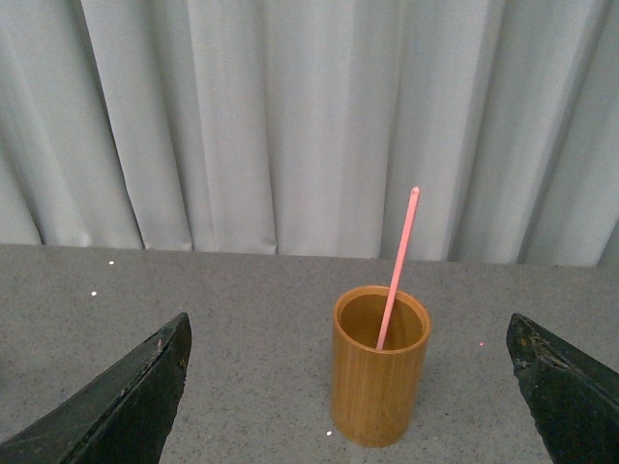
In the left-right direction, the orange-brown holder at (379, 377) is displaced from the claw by 5 centimeters to the right.
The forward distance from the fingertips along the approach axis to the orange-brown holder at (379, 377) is 14 centimeters.
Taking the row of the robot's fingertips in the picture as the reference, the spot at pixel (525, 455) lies below it.
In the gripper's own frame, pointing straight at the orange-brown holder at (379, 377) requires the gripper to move down.
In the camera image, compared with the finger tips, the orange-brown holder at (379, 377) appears lower.
